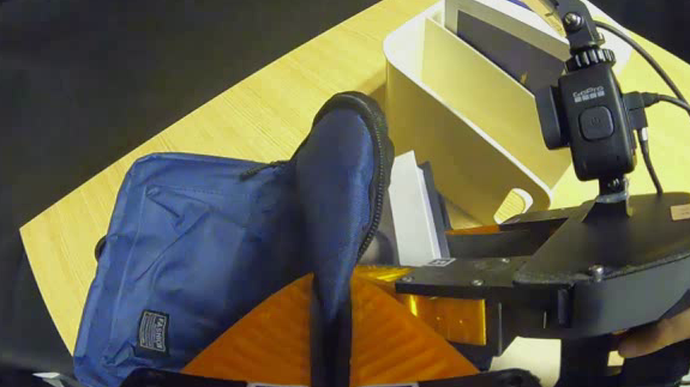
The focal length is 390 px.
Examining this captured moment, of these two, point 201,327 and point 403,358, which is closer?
point 403,358

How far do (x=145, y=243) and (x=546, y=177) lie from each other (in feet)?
1.548

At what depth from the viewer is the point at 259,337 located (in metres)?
0.104

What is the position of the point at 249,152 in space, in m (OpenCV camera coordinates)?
(-0.137, -0.064, 0.533)

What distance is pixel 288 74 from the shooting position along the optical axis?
0.594 m

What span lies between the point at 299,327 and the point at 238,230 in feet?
0.883

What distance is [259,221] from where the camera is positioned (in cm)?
37.0

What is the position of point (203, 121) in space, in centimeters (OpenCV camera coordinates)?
(-21.8, -12.1, 55.0)

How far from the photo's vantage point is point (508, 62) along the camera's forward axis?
36.5cm

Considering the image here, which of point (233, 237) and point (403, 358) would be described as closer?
point (403, 358)

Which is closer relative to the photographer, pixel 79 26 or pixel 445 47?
pixel 79 26

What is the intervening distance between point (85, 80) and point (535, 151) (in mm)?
553

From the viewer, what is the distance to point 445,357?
0.094 m

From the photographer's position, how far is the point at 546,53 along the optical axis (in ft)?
1.043

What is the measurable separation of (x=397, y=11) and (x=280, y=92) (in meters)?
0.318

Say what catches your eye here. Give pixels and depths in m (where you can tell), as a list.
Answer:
- table (261, 112): 0.562 m
- book (413, 219)
- bookshelf (463, 118)
- blue schoolbag (195, 261): 0.344 m

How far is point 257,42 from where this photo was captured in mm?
523

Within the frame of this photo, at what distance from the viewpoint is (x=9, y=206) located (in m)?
0.398
